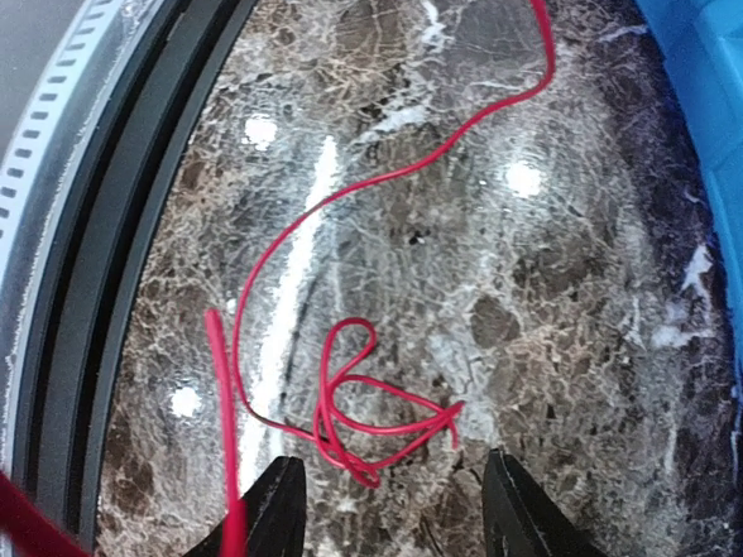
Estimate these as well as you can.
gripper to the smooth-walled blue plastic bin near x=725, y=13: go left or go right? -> right
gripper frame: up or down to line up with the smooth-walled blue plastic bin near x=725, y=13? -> up
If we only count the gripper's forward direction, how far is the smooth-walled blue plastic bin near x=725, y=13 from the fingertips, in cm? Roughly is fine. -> 5
